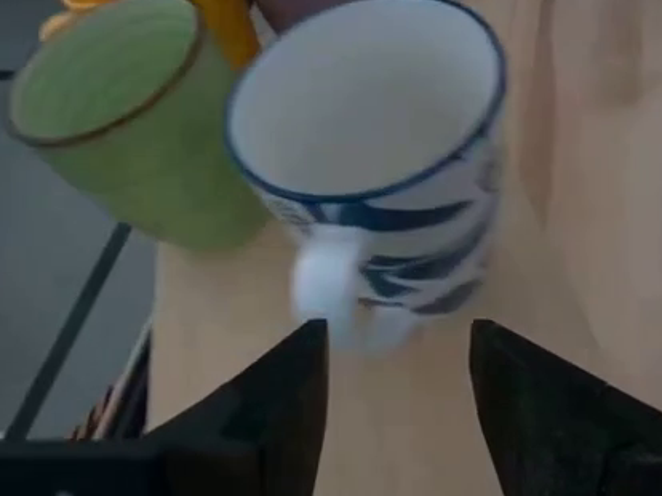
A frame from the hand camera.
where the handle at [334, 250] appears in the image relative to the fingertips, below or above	above
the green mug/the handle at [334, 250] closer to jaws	the handle
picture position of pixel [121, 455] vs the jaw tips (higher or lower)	lower
